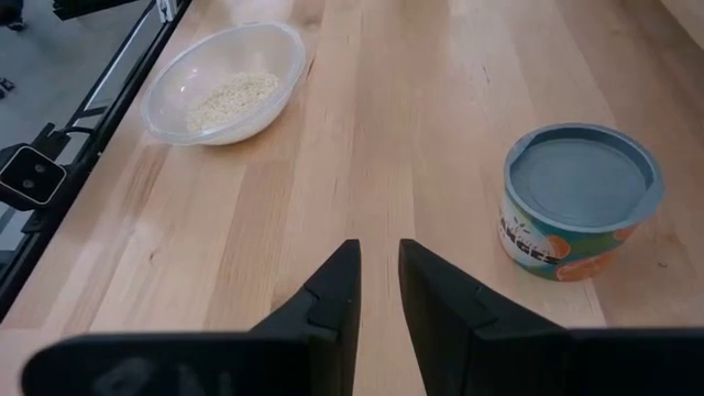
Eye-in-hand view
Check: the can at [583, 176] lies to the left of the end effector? No
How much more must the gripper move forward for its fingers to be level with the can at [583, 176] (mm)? Around 72 mm
